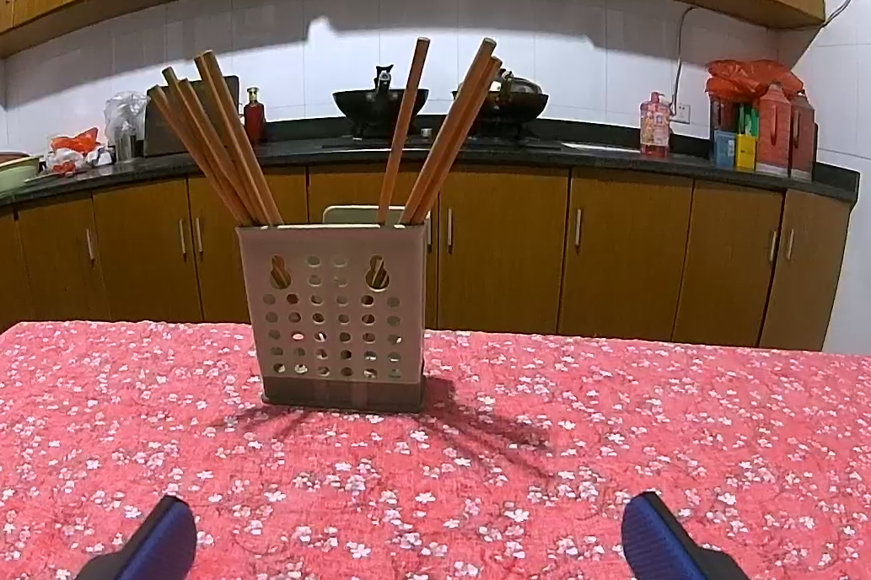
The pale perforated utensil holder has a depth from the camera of 36 cm.
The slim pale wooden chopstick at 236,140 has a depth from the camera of 31 cm.
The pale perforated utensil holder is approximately 13 cm in width.
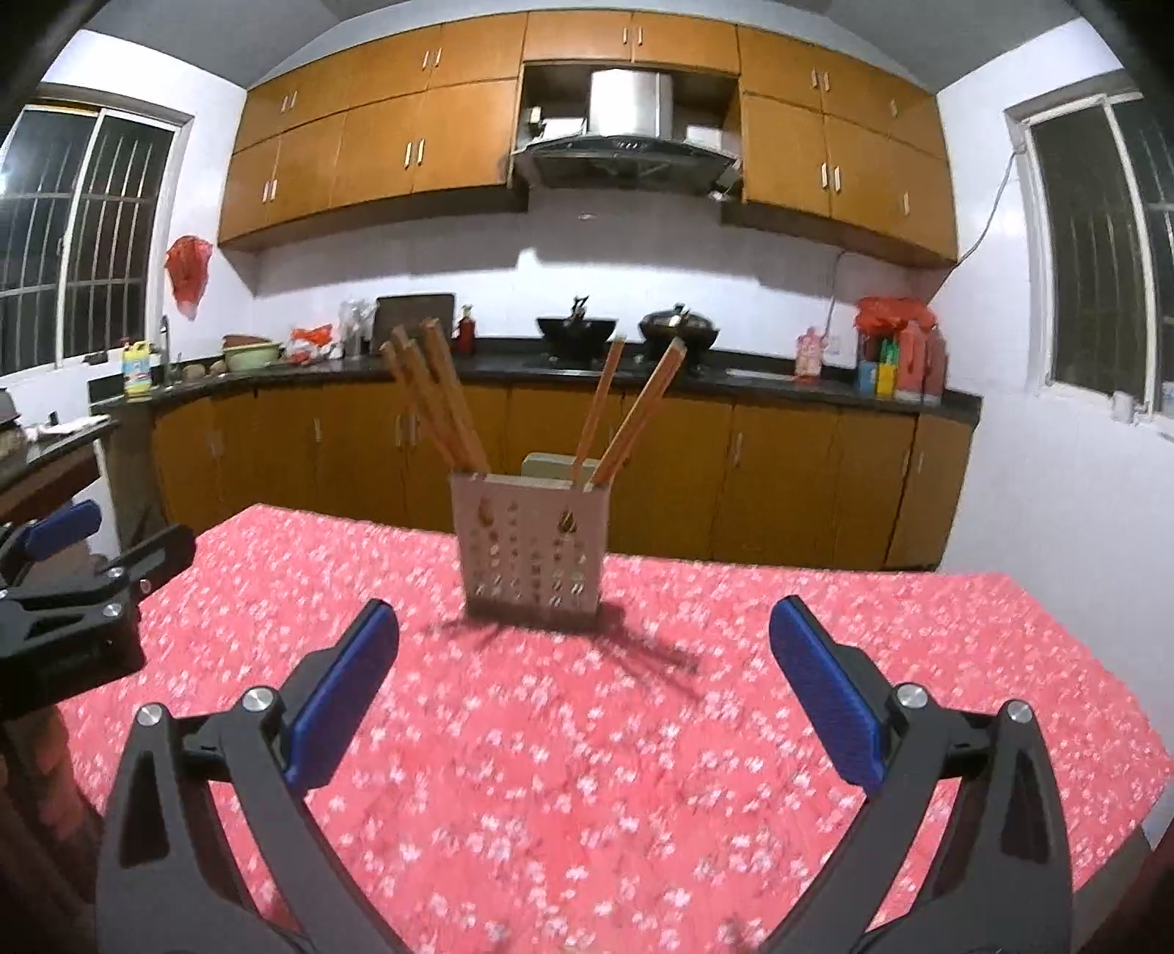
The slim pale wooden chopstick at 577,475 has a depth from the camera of 36 cm.
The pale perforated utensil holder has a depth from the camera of 38 cm.
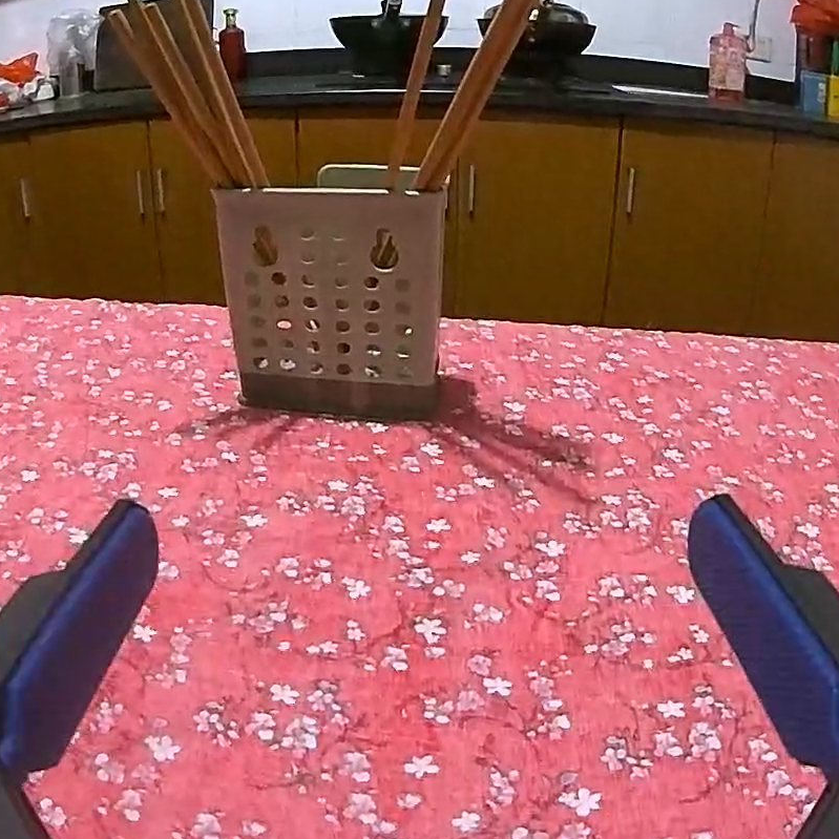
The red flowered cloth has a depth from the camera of 23 cm.
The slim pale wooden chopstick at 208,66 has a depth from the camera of 31 cm.
